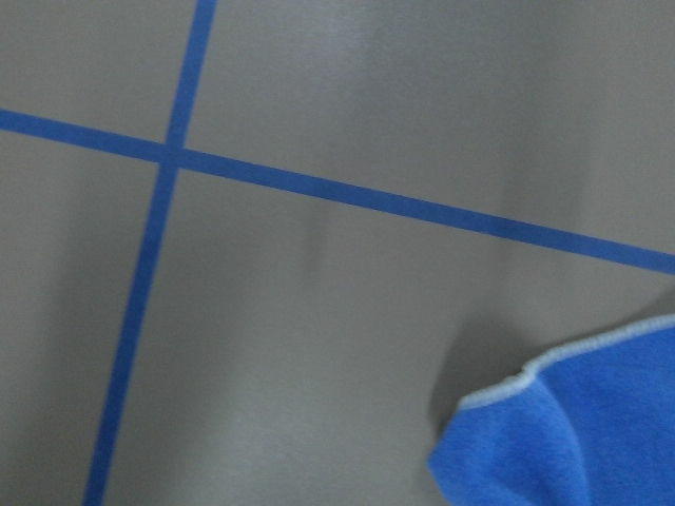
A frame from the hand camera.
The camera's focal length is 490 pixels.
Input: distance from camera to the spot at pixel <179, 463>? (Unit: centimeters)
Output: 25.7 cm.
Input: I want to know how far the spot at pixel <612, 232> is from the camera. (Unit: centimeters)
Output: 25.5 cm.
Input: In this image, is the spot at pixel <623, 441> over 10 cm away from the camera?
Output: Yes.
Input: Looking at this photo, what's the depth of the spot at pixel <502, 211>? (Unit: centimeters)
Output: 25.4 cm.
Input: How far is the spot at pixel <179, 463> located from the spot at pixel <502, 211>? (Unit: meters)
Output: 0.215 m.
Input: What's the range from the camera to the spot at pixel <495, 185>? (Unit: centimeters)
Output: 25.4 cm.
